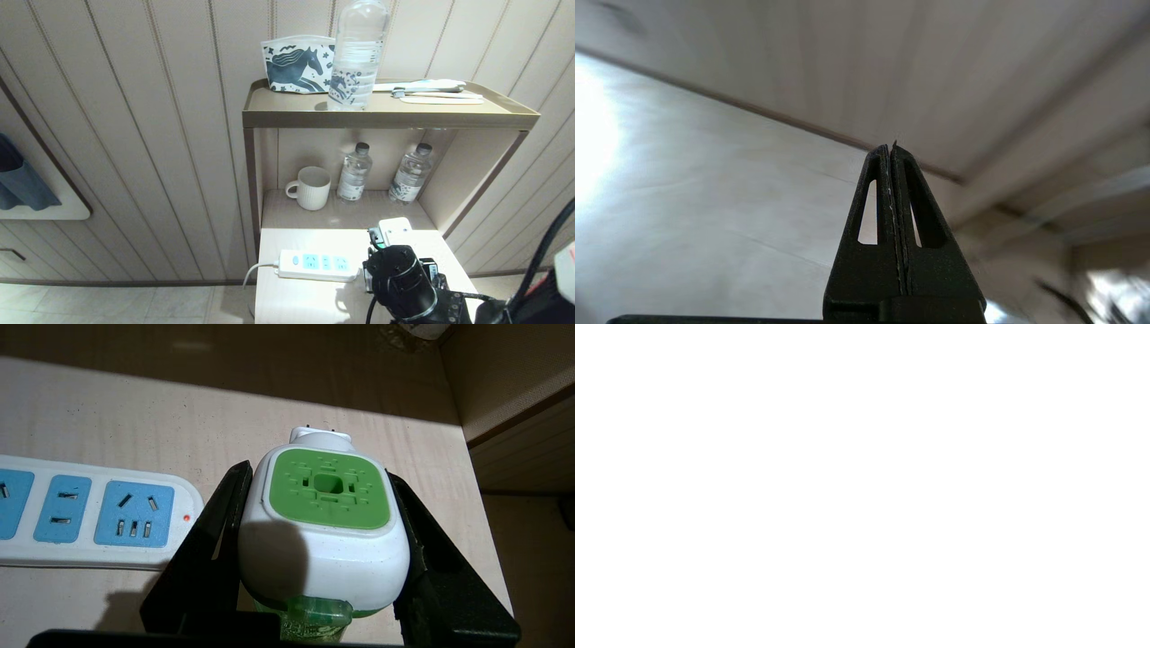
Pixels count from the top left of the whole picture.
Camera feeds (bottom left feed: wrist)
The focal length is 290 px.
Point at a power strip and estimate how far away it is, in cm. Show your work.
Position in the image: (89, 517)
Edge pixels: (99, 567), (102, 466)
Apparent span = √((102 - 99)² + (567 - 466)²) = 101 px
True span ≈ 5.5 cm
Depth = focal length · true span / apparent span = 290 · 5.5 / 101 = 15.8 cm
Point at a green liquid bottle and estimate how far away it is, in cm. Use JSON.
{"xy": [310, 619], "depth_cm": 7.2}
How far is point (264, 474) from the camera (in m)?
0.09
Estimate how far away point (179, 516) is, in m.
0.17
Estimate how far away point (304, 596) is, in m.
0.07
